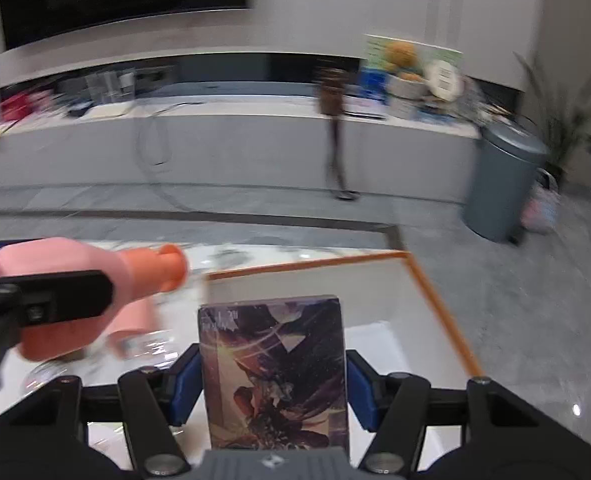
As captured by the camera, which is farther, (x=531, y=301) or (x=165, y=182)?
(x=165, y=182)

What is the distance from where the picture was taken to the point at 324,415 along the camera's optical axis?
11.8cm

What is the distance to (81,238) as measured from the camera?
119.9 cm

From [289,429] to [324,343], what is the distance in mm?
32

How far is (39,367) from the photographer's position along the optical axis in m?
0.345

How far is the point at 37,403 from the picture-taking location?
0.063 meters

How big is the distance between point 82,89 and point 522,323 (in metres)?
1.987

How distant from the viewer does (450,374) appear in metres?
0.305

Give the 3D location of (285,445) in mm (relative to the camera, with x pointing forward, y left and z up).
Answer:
(116, 3, -70)

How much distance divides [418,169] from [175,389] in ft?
4.662

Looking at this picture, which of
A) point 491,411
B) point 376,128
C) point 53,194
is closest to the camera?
point 491,411

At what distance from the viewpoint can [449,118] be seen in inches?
53.59

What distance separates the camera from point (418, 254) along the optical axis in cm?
119.5

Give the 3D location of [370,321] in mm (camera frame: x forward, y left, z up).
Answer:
(440, -90, -97)

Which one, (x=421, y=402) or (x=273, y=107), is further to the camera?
(x=273, y=107)

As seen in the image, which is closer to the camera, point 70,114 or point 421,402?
point 421,402

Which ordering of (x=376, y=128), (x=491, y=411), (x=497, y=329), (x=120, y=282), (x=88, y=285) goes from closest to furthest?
1. (x=491, y=411)
2. (x=88, y=285)
3. (x=120, y=282)
4. (x=497, y=329)
5. (x=376, y=128)

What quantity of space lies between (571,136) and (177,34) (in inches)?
67.14

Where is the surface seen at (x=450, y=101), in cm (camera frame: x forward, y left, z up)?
(134.7, -62.3, 56.1)

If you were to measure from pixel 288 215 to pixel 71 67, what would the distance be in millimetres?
1255

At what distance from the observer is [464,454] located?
5.2 cm

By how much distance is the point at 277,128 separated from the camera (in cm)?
132.5

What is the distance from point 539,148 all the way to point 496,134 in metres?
0.166
